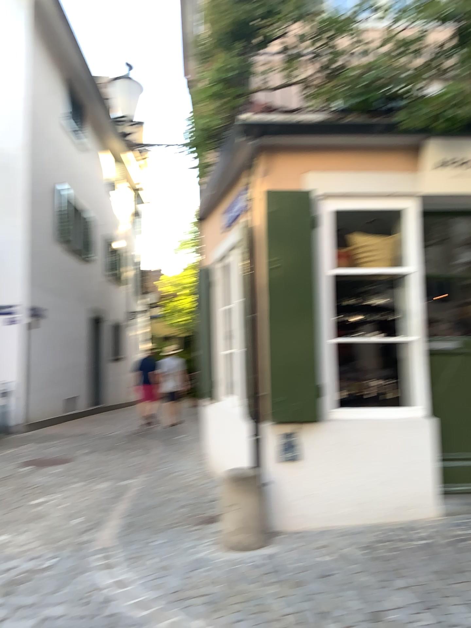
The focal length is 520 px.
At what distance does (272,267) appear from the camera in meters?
3.76

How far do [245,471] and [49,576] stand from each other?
1355 millimetres

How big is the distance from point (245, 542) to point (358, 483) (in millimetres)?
942

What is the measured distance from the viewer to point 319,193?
391cm

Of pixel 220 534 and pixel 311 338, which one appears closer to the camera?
pixel 220 534

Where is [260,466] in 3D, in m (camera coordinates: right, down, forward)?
(0.18, 1.15, 3.78)

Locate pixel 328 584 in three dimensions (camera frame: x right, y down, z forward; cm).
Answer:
(50, 148, 279)

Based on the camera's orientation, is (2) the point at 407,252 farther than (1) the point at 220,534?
Yes

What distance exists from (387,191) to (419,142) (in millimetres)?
418

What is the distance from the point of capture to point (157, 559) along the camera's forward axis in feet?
10.7

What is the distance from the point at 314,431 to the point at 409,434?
0.69m

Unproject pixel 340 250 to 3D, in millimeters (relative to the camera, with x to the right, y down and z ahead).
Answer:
(829, -444, 4066)

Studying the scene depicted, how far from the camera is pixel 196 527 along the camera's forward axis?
12.5ft

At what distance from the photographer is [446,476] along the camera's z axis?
4191 mm

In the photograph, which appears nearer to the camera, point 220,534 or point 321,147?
point 220,534

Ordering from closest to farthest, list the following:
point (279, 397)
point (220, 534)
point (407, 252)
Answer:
point (220, 534)
point (279, 397)
point (407, 252)

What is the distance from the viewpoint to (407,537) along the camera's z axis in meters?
3.39

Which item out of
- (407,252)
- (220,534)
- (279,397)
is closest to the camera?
(220,534)

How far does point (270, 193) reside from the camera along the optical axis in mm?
3867

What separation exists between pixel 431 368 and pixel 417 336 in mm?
476

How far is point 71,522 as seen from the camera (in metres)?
4.17

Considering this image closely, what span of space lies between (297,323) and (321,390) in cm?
50

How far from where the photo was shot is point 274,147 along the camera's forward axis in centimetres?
398
